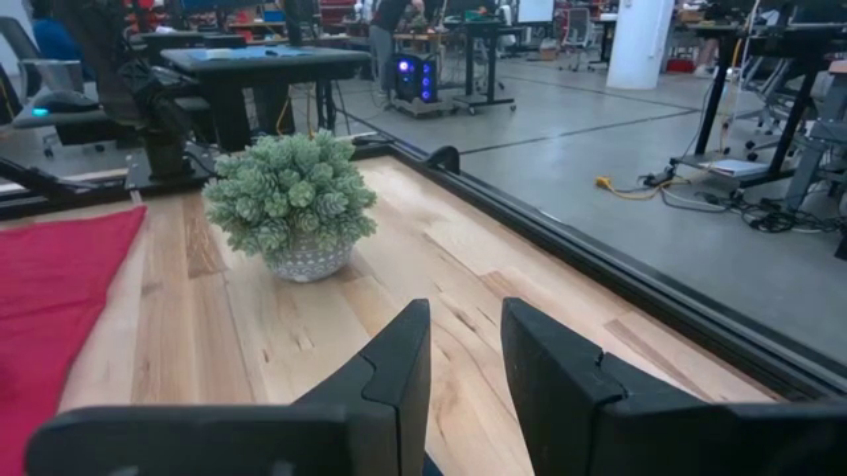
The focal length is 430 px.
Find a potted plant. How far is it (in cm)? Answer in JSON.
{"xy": [289, 196], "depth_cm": 35.3}
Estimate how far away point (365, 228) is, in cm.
40.3
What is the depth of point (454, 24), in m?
4.103
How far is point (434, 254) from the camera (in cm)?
48.0
